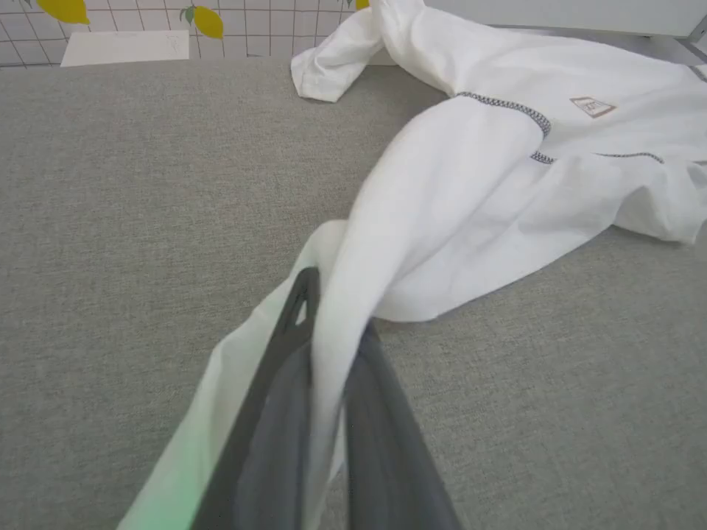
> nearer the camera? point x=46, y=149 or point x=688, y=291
Point x=46, y=149
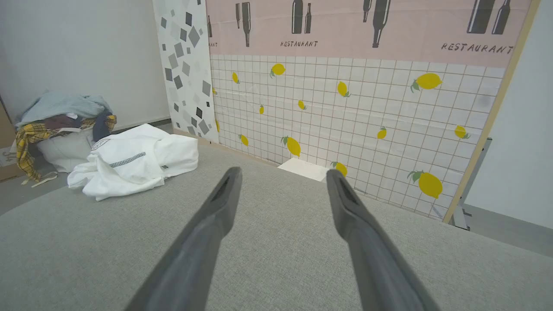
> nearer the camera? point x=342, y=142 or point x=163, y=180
Point x=163, y=180
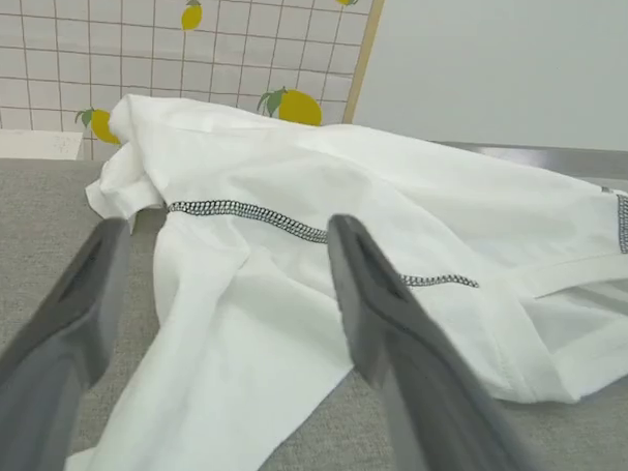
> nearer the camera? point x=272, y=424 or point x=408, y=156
Point x=272, y=424
